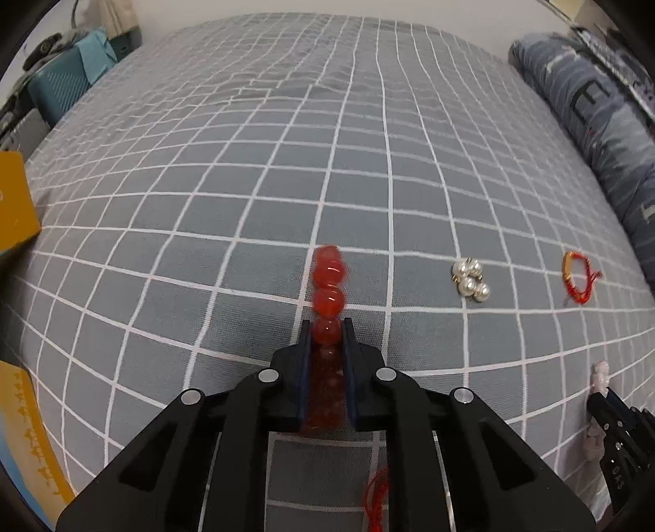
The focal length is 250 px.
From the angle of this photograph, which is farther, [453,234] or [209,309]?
[453,234]

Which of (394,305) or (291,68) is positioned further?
(291,68)

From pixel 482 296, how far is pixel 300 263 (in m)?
0.115

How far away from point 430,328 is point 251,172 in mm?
170

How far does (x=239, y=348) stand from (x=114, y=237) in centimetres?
14.1

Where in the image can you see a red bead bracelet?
[328,282]

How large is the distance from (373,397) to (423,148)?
0.781ft

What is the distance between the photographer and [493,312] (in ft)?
0.444

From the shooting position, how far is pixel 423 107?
0.282 m

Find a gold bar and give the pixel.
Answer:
[577,278]

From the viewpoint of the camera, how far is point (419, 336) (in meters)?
0.127

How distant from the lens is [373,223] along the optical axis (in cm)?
16.5

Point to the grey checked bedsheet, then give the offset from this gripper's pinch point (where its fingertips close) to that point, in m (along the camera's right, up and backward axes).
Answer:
(246,184), offset (-0.060, 0.099, -0.047)

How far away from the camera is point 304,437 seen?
98 millimetres

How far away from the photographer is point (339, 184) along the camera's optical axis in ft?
0.600

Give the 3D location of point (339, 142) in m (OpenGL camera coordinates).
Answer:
(0.013, 0.117, -0.212)

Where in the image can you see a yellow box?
(12,201)

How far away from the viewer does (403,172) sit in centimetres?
19.6

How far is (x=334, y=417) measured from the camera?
0.099 m

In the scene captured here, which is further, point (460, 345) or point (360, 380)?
point (460, 345)

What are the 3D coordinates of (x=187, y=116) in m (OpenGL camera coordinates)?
(-0.177, 0.195, -0.242)
